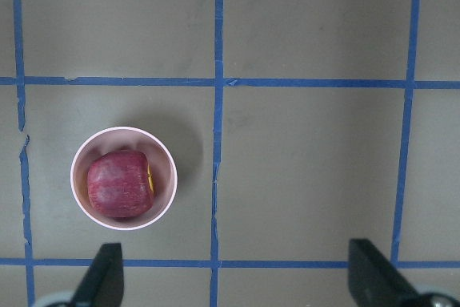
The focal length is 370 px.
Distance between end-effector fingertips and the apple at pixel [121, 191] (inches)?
around 10.3 inches
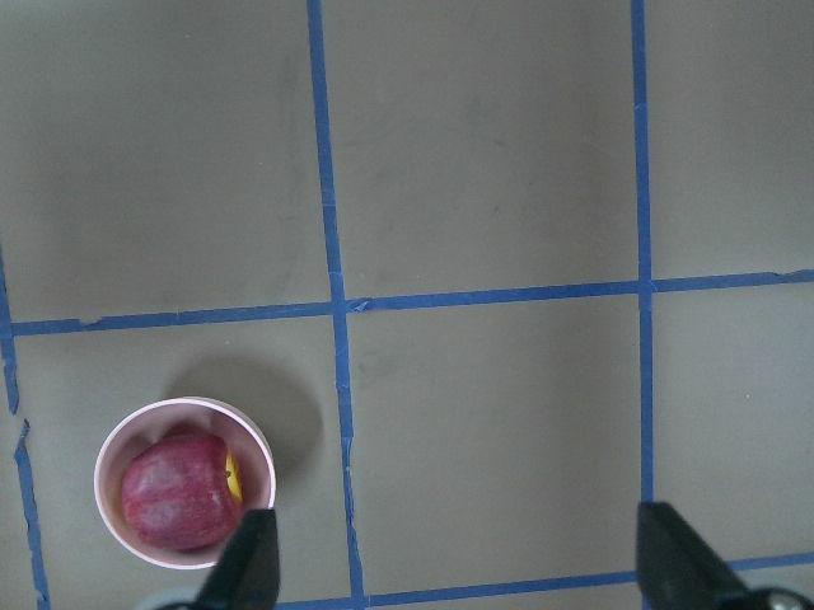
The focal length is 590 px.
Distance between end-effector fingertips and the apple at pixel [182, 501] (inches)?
around 11.0 inches
